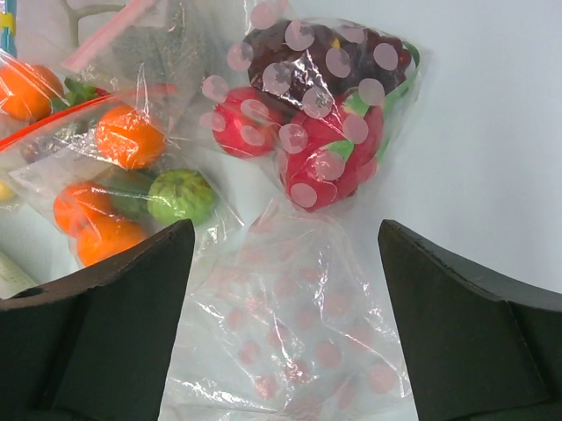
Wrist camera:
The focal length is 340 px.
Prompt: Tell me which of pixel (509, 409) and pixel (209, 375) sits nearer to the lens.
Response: pixel (509, 409)

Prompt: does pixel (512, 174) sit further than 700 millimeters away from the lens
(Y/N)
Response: N

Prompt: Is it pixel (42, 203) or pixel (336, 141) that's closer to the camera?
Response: pixel (336, 141)

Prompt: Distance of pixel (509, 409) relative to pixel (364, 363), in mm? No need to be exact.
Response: 288 millimeters

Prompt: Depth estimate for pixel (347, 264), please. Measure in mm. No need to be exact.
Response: 355 millimeters

